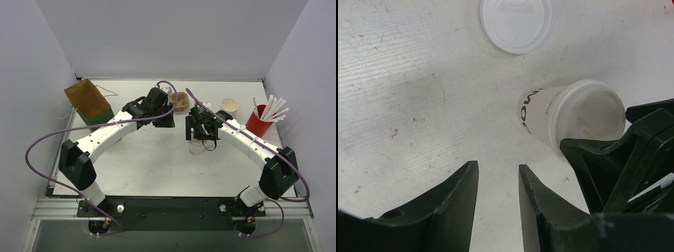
the loose white lid seen at [516, 15] z distance from camera - 308 millimetres.
the surface at [622, 125] z-depth - 256 millimetres.
Distance (the surface at [658, 140], the loose white lid seen at [516, 15]) - 247 millimetres.
depth at the surface at [513, 29] - 310 millimetres.
depth to the surface at [632, 89] - 412 millimetres.
the surface at [462, 81] camera depth - 309 millimetres.
Euclidean the surface at [462, 81]–the surface at [584, 8] - 199 millimetres.
